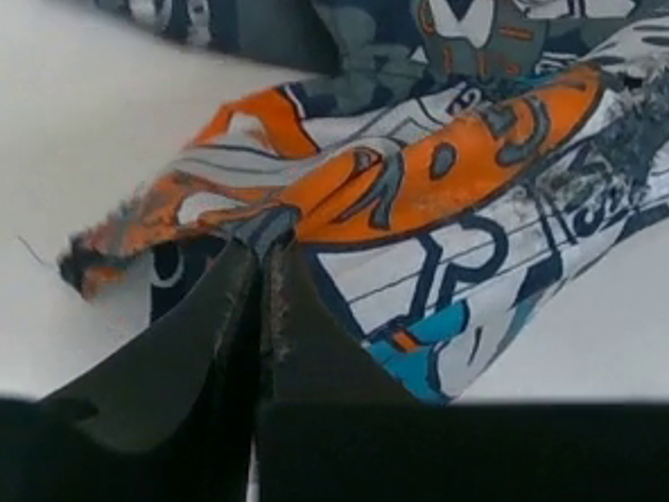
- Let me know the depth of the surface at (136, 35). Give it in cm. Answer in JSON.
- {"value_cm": 44.6}
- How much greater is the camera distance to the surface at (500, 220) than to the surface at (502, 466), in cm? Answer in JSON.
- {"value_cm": 14.1}
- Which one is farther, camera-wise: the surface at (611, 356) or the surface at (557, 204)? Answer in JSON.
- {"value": "surface at (611, 356)"}
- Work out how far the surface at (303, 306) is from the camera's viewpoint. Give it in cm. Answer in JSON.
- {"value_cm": 10.8}
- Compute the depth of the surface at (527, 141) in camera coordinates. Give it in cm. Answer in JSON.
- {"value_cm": 18.3}
